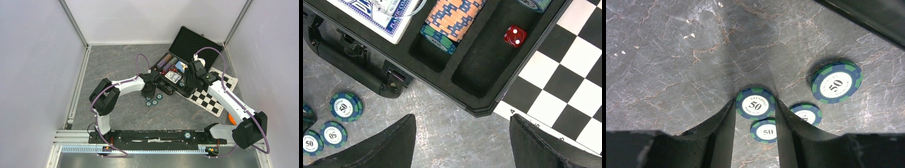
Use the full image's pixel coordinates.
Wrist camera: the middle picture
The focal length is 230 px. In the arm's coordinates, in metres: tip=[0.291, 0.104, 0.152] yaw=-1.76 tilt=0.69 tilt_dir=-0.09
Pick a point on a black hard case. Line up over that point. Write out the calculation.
Black hard case: at (479, 60)
Spot straight below the gripper: (471, 89)
Gap right in the picture: about 0.008 m
Gap up in the picture: about 0.030 m
Picture right, in the arm's axes = (cos(yaw), sin(yaw)) = (cos(-1.76), sin(-1.76)) = (-0.188, -0.982)
Picture up, in the arm's axes = (-sin(yaw), cos(yaw)) = (0.982, -0.188)
Move = gap right * picture right + gap up * picture up = 0.008 * (-0.188, -0.982) + 0.030 * (0.982, -0.188) = (0.028, -0.013) m
Goal = tip + move = (0.291, 0.104) + (0.028, -0.013) = (0.319, 0.091) m
Distance to move = sqrt(0.028^2 + (-0.013)^2) = 0.031 m
Lined up to begin with (within 0.02 m)? 0.031 >= 0.02, so no
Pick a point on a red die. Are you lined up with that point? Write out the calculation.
Red die: at (515, 36)
Spot straight below the gripper: (471, 89)
Gap right in the picture: about 0.044 m
Gap up in the picture: about 0.056 m
Picture right, in the arm's axes = (cos(yaw), sin(yaw)) = (cos(-1.76), sin(-1.76)) = (-0.188, -0.982)
Picture up, in the arm's axes = (-sin(yaw), cos(yaw)) = (0.982, -0.188)
Move = gap right * picture right + gap up * picture up = 0.044 * (-0.188, -0.982) + 0.056 * (0.982, -0.188) = (0.047, -0.054) m
Goal = tip + move = (0.291, 0.104) + (0.047, -0.054) = (0.338, 0.050) m
Distance to move = sqrt(0.047^2 + (-0.054)^2) = 0.072 m
Lined up (within 0.02 m)? 0.072 >= 0.02, so no
